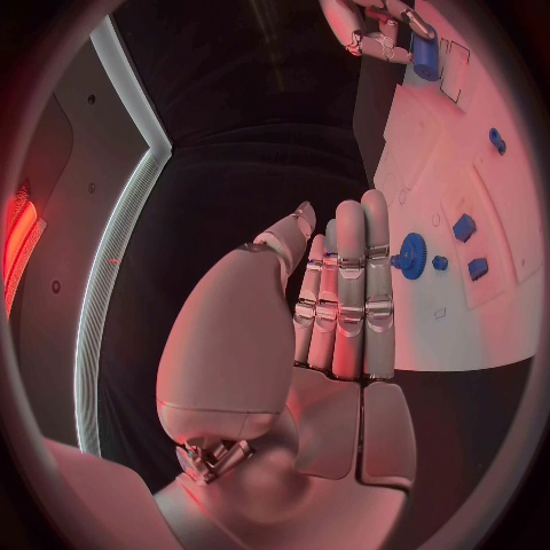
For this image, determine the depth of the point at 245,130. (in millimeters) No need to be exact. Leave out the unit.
1048
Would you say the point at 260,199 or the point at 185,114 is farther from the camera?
point at 185,114
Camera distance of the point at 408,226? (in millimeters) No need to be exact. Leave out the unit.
214
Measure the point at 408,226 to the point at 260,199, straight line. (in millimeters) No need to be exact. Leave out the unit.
671
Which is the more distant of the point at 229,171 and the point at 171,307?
point at 229,171
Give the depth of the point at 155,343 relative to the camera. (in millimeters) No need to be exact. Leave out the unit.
653
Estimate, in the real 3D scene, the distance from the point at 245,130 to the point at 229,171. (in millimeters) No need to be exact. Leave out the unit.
436
